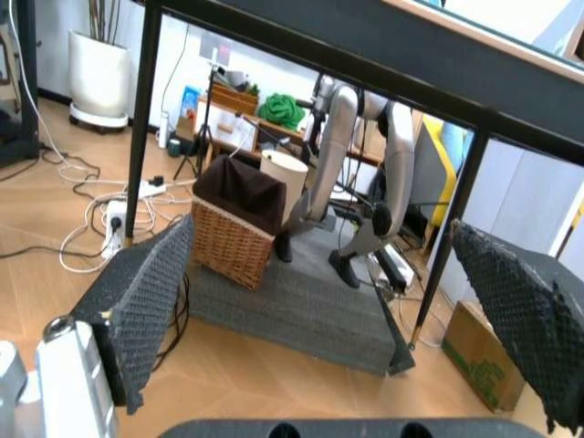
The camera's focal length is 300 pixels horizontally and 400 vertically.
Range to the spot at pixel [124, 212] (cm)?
Around 116.5 centimetres.
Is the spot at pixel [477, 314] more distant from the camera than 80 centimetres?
Yes.
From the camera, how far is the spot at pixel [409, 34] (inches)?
10.9 inches.
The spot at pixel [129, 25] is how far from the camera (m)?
Approximately 2.412 metres.
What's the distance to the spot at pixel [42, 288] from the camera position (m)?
Somewhere near 0.959 metres.
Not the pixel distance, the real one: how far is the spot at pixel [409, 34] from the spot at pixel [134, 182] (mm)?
It comes to 1032 millimetres.
